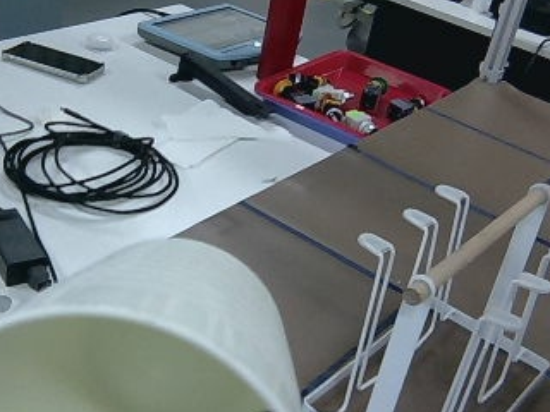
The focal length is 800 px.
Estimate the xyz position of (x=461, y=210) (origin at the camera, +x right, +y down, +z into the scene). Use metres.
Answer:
(0.169, 0.004, 0.728)

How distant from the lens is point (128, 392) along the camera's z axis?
0.707 feet

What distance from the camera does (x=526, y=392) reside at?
0.745 m

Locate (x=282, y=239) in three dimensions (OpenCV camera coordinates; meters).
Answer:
(0.008, 0.037, 0.892)

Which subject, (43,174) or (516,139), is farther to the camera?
(516,139)

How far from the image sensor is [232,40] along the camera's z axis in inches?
59.89

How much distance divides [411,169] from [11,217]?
528 millimetres

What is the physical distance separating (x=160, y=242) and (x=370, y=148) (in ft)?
3.088

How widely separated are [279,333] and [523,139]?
114.0 centimetres

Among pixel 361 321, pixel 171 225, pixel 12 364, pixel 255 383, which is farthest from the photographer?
pixel 171 225

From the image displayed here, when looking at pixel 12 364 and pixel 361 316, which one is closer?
pixel 12 364

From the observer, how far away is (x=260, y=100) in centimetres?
132.2

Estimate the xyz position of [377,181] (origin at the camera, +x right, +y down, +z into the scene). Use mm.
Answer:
(134, -33, 1048)

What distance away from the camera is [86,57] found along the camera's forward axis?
1.412 m

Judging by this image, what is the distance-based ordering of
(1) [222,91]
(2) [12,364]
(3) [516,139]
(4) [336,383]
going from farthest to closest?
1. (1) [222,91]
2. (3) [516,139]
3. (4) [336,383]
4. (2) [12,364]

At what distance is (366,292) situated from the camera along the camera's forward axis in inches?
32.88

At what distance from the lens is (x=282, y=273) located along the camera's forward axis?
32.97 inches

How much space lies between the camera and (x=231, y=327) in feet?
0.509

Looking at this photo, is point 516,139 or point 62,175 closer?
point 62,175

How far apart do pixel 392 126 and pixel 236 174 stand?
0.251 meters

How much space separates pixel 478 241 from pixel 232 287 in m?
0.463

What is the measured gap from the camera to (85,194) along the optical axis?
1016 mm

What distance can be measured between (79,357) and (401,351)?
0.399 meters
